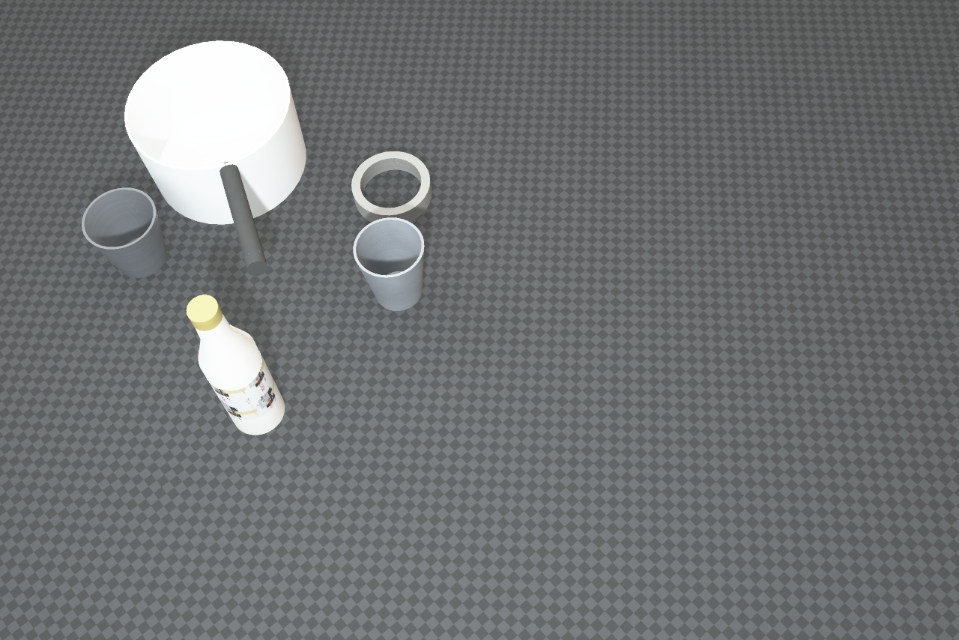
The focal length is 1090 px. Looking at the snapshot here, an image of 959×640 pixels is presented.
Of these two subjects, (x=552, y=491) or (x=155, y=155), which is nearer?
(x=552, y=491)

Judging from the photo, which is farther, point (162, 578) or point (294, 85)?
point (294, 85)

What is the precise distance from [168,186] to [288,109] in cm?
17.4

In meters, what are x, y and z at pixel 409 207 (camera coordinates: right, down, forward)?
(-0.085, -0.136, 1.329)

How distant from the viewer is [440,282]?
4.275ft

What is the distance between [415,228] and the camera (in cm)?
122.8

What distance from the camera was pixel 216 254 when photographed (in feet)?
4.398

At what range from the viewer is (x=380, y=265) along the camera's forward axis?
1288 mm

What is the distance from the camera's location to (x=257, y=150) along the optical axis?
4.170 feet

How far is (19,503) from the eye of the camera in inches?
47.00

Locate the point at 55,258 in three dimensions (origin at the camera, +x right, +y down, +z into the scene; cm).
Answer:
(-52.4, -7.5, 135.0)

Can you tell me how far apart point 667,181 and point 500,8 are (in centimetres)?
36.8

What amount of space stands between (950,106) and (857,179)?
173 mm

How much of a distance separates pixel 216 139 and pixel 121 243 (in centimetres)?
18.9

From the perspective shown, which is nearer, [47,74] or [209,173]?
[209,173]

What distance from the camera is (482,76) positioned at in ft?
4.780

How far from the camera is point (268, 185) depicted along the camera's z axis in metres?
1.331
